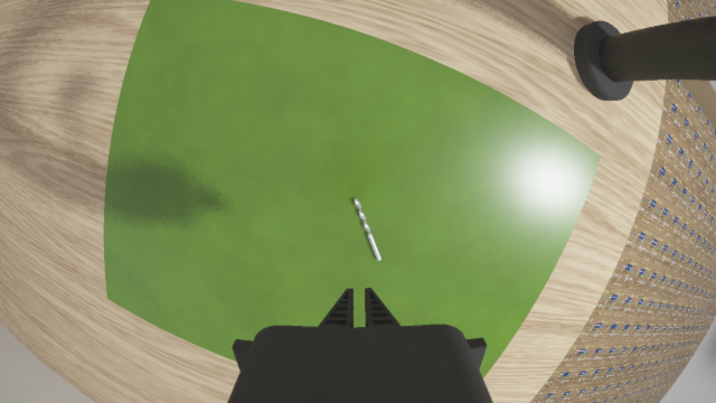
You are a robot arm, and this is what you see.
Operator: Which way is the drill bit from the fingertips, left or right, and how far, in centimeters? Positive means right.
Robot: 0.9
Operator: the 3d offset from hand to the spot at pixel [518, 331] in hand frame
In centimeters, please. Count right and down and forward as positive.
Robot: 19.8, 15.0, 12.4
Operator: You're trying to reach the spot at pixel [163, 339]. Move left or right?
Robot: left
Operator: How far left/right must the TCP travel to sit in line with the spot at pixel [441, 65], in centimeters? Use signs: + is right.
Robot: 7.2
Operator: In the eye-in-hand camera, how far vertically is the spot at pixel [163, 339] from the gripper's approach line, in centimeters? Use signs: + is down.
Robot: 16.7
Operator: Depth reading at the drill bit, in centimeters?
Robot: 26.5
